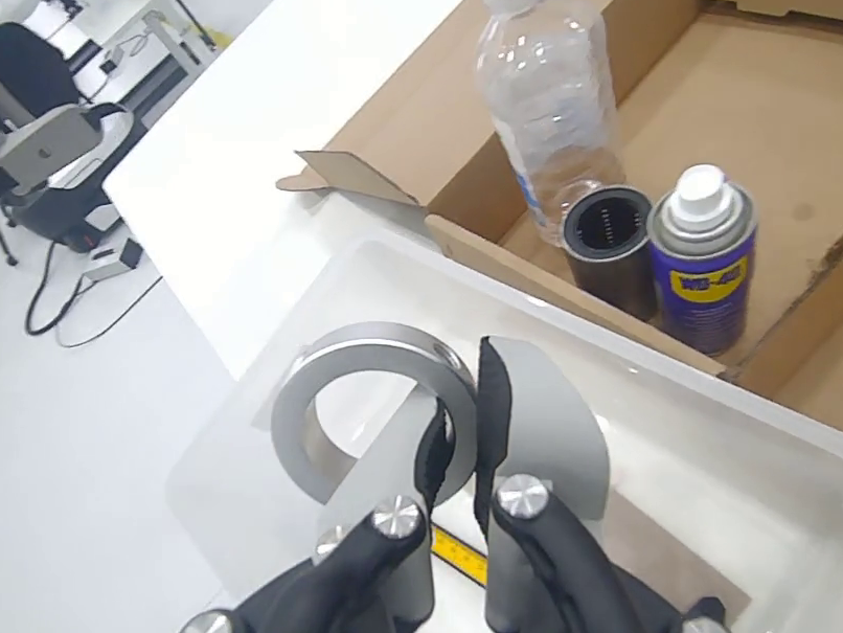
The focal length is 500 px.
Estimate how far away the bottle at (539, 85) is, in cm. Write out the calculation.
Actual size ≈ 6.5 cm
Edges: (481, 94), (612, 75)
Size in the image = √((612 − 481)² + (94 − 75)²) = 132 px
Depth = focal length × actual size ÷ size in the image = 500 × 6.5 ÷ 132 = 24.6 cm
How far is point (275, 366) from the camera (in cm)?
29.8
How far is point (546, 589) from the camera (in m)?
0.081
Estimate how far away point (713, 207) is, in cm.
19.8
